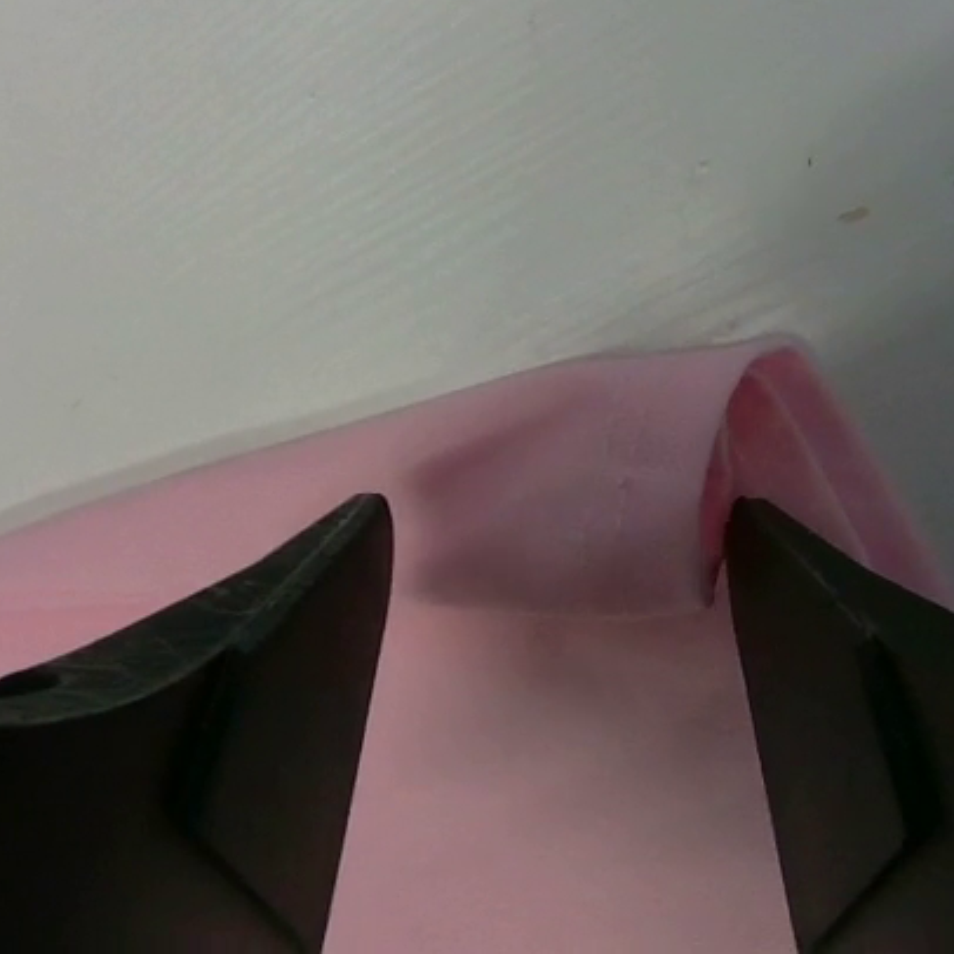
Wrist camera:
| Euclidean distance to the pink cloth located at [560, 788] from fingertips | 54 millimeters |
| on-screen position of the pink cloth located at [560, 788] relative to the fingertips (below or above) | below |
